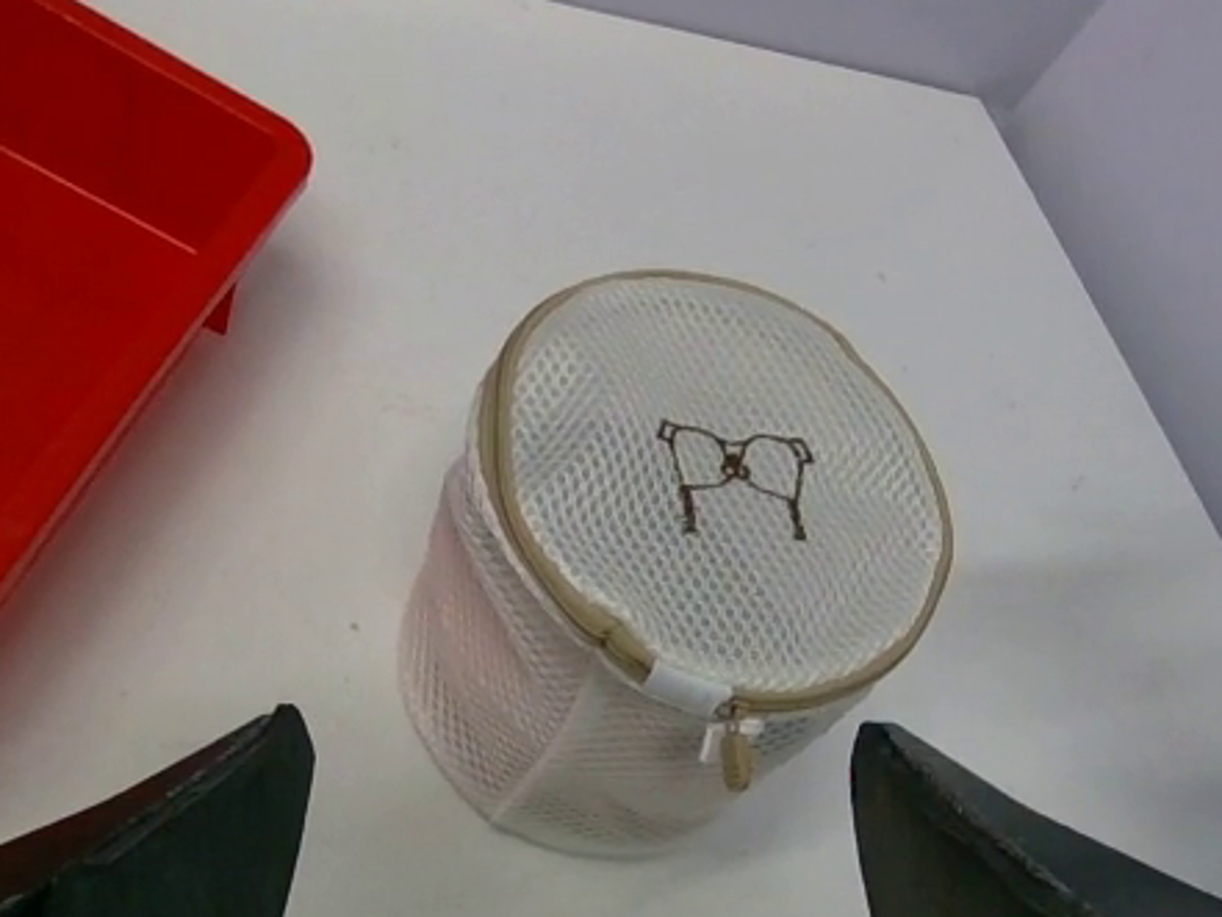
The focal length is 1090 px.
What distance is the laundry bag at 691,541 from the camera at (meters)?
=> Around 0.330 meters
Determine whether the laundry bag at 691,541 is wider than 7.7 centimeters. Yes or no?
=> Yes
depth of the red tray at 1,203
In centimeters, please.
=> Around 44.2 centimeters
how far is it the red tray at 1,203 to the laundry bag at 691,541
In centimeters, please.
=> Around 33.3 centimeters
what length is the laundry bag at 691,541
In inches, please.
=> Around 8.4 inches
